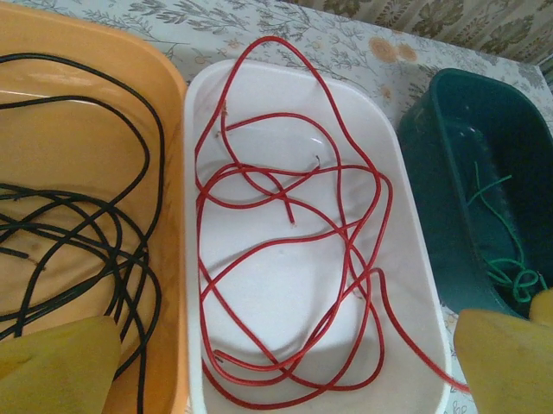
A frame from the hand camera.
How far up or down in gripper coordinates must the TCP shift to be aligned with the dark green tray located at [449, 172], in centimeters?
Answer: down 2.3
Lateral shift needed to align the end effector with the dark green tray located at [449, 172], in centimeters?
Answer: right 13.7
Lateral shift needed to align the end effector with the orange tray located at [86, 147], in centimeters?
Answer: left 13.5
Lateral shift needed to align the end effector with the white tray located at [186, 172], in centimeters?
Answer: left 5.3
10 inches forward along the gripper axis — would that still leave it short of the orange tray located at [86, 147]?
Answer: No.
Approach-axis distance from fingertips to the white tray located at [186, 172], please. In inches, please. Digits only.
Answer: 4.0
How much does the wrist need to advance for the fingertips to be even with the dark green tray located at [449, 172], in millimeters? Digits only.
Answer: 191
